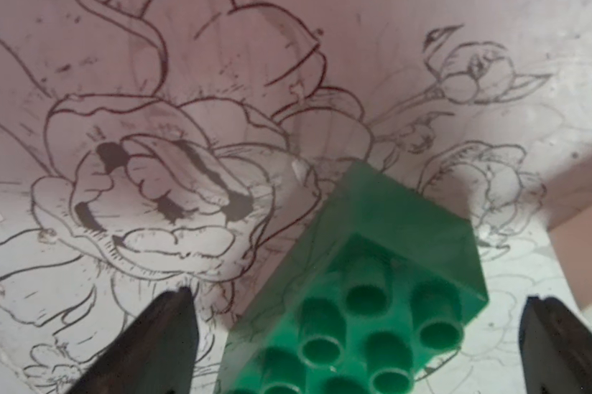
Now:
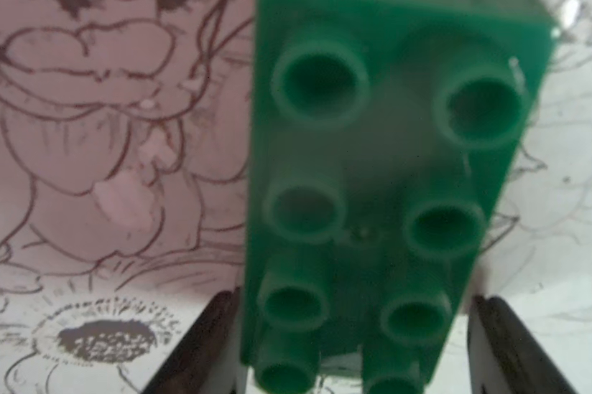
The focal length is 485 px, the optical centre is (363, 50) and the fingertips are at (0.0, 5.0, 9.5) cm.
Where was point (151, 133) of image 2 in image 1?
[212, 289]
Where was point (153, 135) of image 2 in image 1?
[213, 290]
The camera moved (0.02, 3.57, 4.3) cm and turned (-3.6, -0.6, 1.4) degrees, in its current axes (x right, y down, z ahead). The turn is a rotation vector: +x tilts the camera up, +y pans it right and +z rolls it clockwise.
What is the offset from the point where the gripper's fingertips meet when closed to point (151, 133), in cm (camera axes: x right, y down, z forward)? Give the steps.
Same point in image 1: (212, 289)
Lens distortion: small, but non-square pixels can throw off triangulation
Depth by eye ≈ 8.0 cm
Right of the camera = (x - centre x) · depth / focal length = (151 - 363) · 8.0 / 485 = -3.5 cm
Down from the camera = (y - centre y) · depth / focal length = (133 - 50) · 8.0 / 485 = 1.4 cm
Offset = (right, down, depth) - fingertips = (-3.5, 1.4, 8.0) - (0.0, 5.0, 9.5) = (-3.5, -3.6, -1.5) cm
If I closed now, would that point be between the fingertips? no
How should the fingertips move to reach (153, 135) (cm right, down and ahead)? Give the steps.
Same point in image 1: (213, 290)
Lens distortion: small, but non-square pixels can throw off triangulation
Depth by eye ≈ 8.1 cm
Right of the camera = (x - centre x) · depth / focal length = (153 - 363) · 8.1 / 485 = -3.5 cm
Down from the camera = (y - centre y) · depth / focal length = (135 - 50) · 8.1 / 485 = 1.4 cm
Offset = (right, down, depth) - fingertips = (-3.5, 1.4, 8.1) - (0.0, 5.0, 9.5) = (-3.5, -3.6, -1.4) cm
If I closed now, would that point be between the fingertips? no
